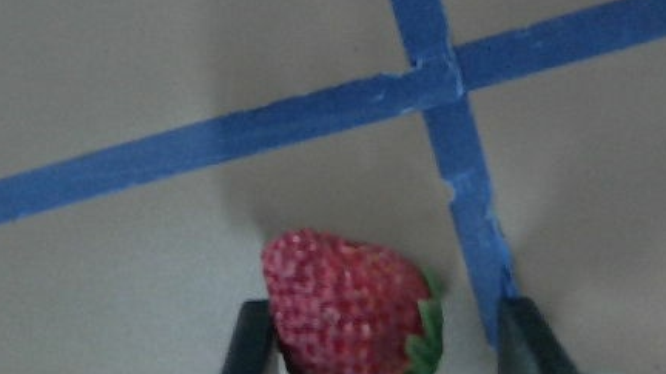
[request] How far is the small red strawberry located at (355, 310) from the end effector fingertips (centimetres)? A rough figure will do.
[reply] 3
